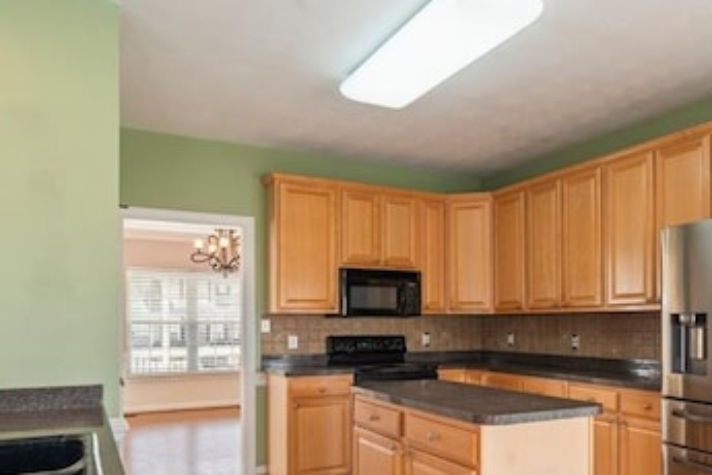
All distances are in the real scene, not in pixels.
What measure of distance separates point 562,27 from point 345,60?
116cm

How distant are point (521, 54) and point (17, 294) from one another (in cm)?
269

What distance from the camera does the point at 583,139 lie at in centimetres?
475

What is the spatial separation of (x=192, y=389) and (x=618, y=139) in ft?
22.4

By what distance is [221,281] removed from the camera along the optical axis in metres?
9.28

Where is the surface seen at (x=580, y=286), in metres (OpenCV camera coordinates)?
(1.67, 0.36, 4.20)

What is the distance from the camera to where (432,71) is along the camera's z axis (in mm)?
3085

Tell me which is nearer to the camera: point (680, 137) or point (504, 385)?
point (680, 137)

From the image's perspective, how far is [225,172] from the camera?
4.97 meters

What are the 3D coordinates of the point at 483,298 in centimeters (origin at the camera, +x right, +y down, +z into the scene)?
(117, 56, 522)

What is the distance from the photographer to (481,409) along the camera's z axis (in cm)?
233

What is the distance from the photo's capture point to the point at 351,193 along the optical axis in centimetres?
503

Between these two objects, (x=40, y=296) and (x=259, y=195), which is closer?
(x=40, y=296)

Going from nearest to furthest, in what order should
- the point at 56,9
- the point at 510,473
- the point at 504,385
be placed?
the point at 510,473 → the point at 56,9 → the point at 504,385

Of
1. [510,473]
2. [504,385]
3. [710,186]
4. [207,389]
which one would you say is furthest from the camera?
[207,389]

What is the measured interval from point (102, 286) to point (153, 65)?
4.76 ft

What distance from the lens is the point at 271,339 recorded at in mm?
4929

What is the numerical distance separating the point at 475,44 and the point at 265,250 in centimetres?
272

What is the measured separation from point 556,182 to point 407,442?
2.66 meters

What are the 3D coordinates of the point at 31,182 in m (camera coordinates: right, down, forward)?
(-1.34, -0.21, 2.66)

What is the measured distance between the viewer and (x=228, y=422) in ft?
25.0

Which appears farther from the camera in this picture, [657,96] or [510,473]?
[657,96]

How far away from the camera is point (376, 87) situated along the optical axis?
132 inches
